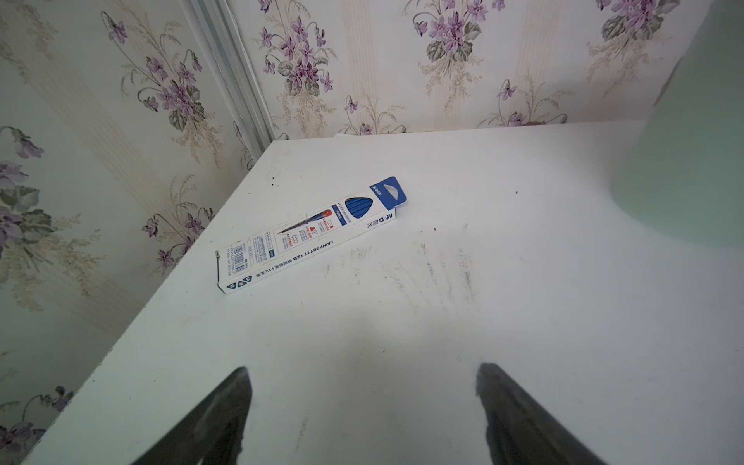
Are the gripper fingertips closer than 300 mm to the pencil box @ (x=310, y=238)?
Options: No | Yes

Yes

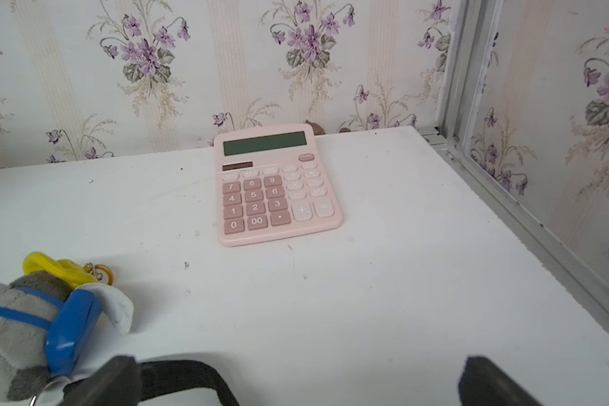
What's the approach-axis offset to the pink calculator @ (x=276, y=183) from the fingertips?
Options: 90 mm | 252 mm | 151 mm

252 mm

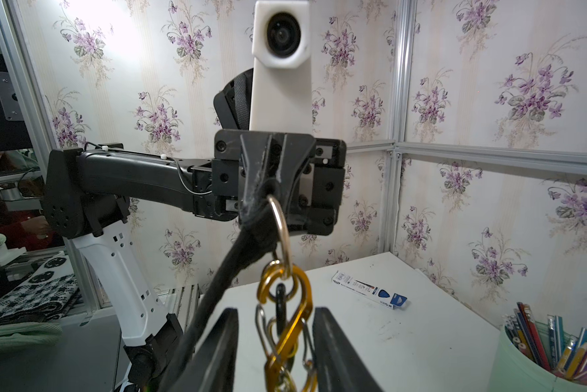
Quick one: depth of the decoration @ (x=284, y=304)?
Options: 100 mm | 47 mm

100 mm

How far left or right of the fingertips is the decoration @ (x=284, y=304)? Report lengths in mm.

Right: 5 mm.

